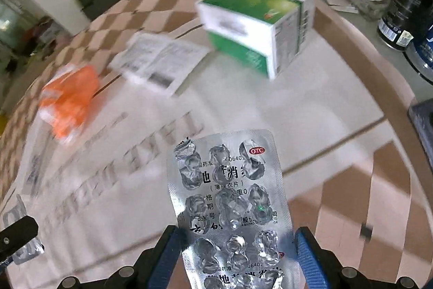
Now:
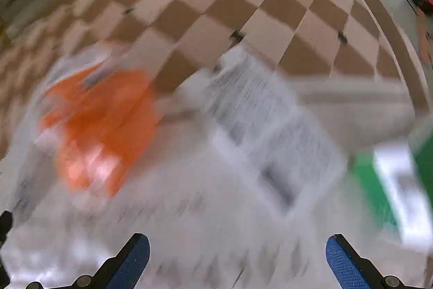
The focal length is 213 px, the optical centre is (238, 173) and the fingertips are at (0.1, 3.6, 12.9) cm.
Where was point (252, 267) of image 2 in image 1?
[158, 143]
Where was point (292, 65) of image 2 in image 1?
[169, 25]
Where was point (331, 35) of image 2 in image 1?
out of view
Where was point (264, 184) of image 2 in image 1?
[151, 83]
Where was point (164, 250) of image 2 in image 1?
[107, 155]
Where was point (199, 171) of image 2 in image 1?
[122, 96]
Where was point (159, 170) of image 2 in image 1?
[104, 108]
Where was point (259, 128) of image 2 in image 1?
[147, 60]
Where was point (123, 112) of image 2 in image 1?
[82, 86]
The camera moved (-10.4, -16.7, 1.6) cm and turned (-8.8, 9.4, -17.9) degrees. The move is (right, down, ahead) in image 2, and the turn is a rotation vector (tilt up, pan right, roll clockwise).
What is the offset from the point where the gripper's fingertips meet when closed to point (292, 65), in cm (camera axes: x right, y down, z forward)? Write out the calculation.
In image 1: (169, 25)
Lens distortion: too large to triangulate
Estimated depth ≈ 16.7 cm
Right of the camera ≈ 4.8 cm
Down from the camera ≈ -9.6 cm
Offset = (right, down, depth) - fingertips = (4.8, -9.6, 16.7) - (0.1, 3.6, 12.9) = (4.7, -13.2, 3.8) cm
Between the fingers? no
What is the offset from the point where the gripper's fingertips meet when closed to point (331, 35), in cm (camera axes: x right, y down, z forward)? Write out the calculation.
In image 1: out of view, so can't triangulate
Estimated depth ≈ 16.9 cm
Right of the camera ≈ 9.6 cm
Down from the camera ≈ -14.2 cm
Offset = (right, down, depth) - fingertips = (9.6, -14.2, 16.9) - (0.1, 3.6, 12.9) = (9.5, -17.8, 4.0) cm
Between the fingers? no
